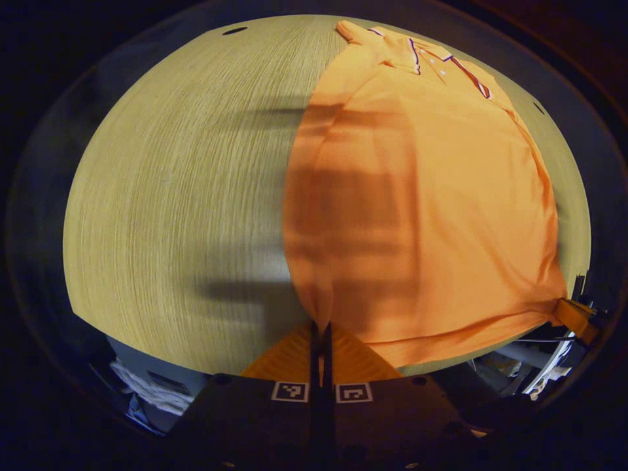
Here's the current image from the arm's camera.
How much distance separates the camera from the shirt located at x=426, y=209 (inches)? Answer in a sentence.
In camera coordinates, the shirt located at x=426, y=209 has a depth of 6.2 inches.
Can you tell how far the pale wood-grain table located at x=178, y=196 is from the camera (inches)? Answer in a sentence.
Relative to the camera, the pale wood-grain table located at x=178, y=196 sits at a depth of 6.2 inches.
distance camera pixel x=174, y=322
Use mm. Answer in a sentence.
Seen from the camera, pixel x=174, y=322 lies at a depth of 152 millimeters.
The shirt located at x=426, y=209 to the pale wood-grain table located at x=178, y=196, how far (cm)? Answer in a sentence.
Measured point to point, the shirt located at x=426, y=209 and the pale wood-grain table located at x=178, y=196 are 21.8 centimeters apart.
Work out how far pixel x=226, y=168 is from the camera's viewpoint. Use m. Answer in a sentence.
Along the camera's viewing axis, pixel x=226, y=168 is 0.157 meters out.
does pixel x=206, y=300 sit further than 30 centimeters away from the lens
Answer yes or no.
no
